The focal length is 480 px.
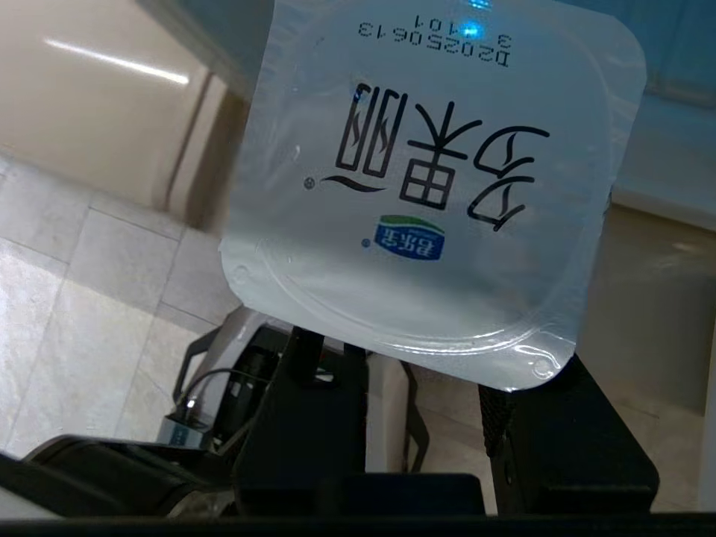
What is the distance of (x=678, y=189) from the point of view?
0.871ft

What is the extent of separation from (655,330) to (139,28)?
1.558 feet

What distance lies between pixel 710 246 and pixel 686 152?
0.243ft

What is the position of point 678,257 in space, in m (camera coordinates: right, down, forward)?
(0.206, -0.007, 0.304)

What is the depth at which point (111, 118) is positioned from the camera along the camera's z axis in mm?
429

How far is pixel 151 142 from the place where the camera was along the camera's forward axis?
0.415m

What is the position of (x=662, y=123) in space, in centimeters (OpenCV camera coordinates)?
(17.3, -8.2, 26.8)

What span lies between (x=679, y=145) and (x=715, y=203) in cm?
3.8

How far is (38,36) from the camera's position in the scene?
0.459 metres

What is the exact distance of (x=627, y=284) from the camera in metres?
0.312

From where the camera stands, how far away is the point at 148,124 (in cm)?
41.9

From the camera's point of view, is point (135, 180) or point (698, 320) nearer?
point (698, 320)

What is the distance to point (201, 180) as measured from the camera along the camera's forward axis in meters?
0.374

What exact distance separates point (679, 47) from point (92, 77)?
45.4 cm

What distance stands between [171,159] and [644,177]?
34.9 cm

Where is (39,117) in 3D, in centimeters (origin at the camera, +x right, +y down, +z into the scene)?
(-28.8, -13.7, 44.9)

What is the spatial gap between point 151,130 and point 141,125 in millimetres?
11

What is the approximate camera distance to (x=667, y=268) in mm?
306

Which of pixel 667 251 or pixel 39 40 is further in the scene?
pixel 39 40

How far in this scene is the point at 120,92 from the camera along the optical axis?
42.9 cm

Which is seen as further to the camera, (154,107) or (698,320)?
(154,107)
